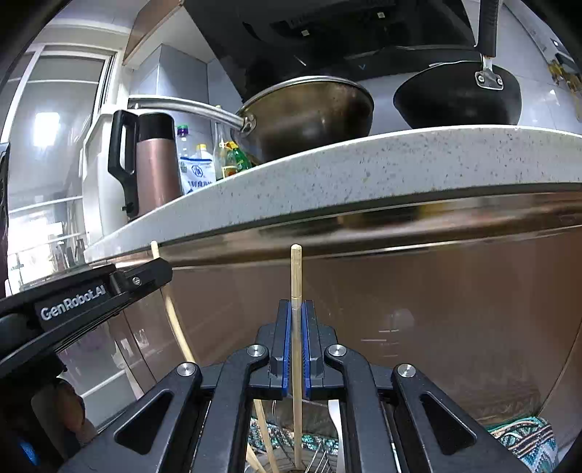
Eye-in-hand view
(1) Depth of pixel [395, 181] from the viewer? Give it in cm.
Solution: I'd estimate 13.3 centimeters.
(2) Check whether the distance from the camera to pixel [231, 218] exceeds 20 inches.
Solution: no
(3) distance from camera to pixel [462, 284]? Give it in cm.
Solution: Approximately 13.3 centimeters.
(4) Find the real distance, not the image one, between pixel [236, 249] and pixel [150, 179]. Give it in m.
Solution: Around 0.324 meters, point to point.
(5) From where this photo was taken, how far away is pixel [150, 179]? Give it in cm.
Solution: Roughly 37.1 centimeters from the viewpoint.
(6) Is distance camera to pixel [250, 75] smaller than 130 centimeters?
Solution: yes
